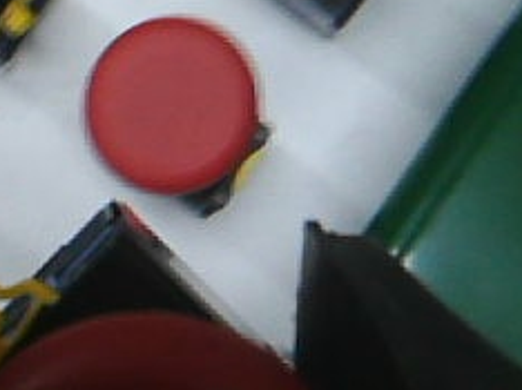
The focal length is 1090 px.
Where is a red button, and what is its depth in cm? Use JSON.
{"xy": [170, 96], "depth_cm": 23.4}
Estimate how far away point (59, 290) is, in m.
0.149
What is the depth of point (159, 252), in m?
0.151
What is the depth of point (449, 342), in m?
0.096
